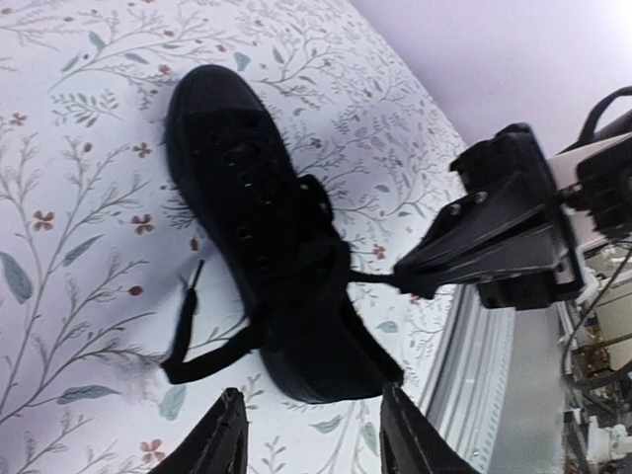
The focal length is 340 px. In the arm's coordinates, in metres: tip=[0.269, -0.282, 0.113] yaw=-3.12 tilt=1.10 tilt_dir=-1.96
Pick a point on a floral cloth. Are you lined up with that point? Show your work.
Floral cloth: at (102, 242)
Going straight down, the gripper lands at: (196, 396)
Offset right in the picture ~ -0.069 m
Offset up in the picture ~ 0.077 m
Picture right, in the arm's axes = (cos(yaw), sin(yaw)) = (cos(-3.12), sin(-3.12)) = (-1.000, -0.022)
Picture up, in the arm's axes = (-sin(yaw), cos(yaw)) = (0.022, -1.000)
Move = offset right * picture right + offset up * picture up = -0.069 * (-1.000, -0.022) + 0.077 * (0.022, -1.000) = (0.071, -0.075) m
New position = tip + move = (0.269, -0.282) + (0.071, -0.075) = (0.340, -0.357) m
Length of the move = sqrt(0.071**2 + (-0.075)**2) = 0.103 m
Lined up (within 0.02 m)? 0.103 >= 0.02, so no
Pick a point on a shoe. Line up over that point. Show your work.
Shoe: at (267, 216)
Going straight down, the gripper lands at: (196, 396)
Offset right in the picture ~ 0.013 m
Offset up in the picture ~ 0.100 m
Picture right, in the arm's axes = (cos(yaw), sin(yaw)) = (cos(-3.12), sin(-3.12)) = (-1.000, -0.022)
Picture up, in the arm's axes = (-sin(yaw), cos(yaw)) = (0.022, -1.000)
Move = offset right * picture right + offset up * picture up = 0.013 * (-1.000, -0.022) + 0.100 * (0.022, -1.000) = (-0.011, -0.100) m
New position = tip + move = (0.269, -0.282) + (-0.011, -0.100) = (0.258, -0.382) m
Length of the move = sqrt((-0.011)**2 + (-0.100)**2) = 0.101 m
Already lined up (within 0.02 m)? 0.101 >= 0.02, so no
